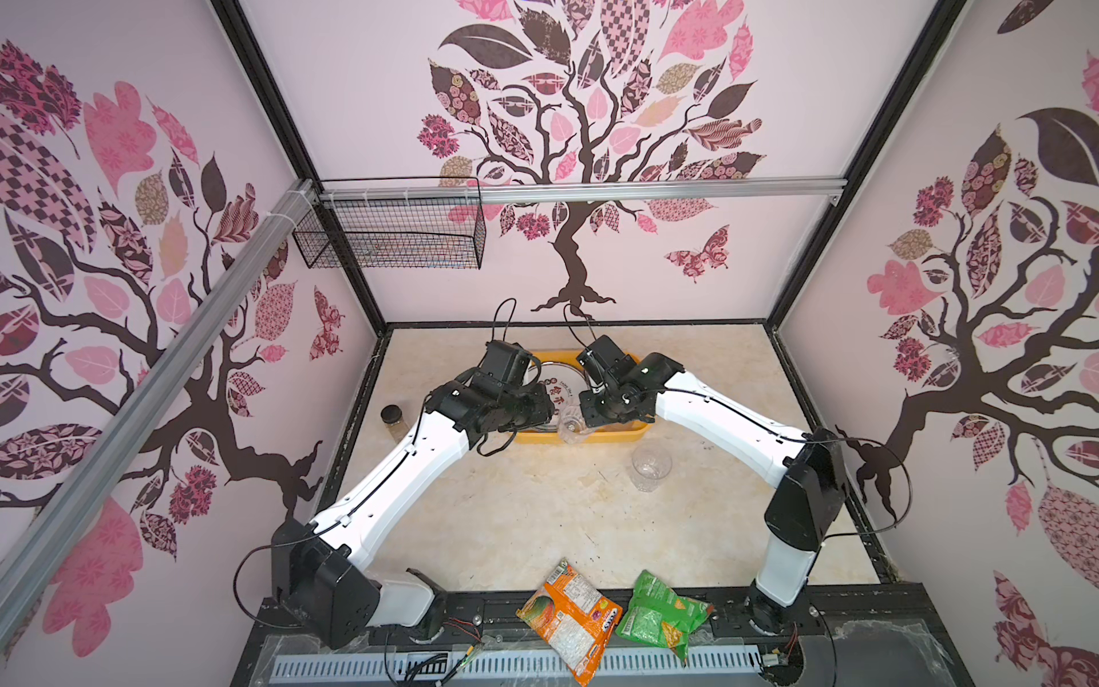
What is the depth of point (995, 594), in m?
0.655
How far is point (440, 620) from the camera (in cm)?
68.8
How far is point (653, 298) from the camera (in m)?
1.240
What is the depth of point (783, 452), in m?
0.478
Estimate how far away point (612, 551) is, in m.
0.838
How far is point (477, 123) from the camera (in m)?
0.846
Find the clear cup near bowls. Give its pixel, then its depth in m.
(649, 466), 0.944 m
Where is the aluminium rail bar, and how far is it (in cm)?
(125, 437), 50.8 cm
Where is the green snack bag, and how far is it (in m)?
(657, 615), 0.713 m
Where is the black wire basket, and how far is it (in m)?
(438, 223), 0.963 m
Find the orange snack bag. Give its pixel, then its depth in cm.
(576, 619), 73.0 cm
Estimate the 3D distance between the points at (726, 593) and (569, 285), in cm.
82.5
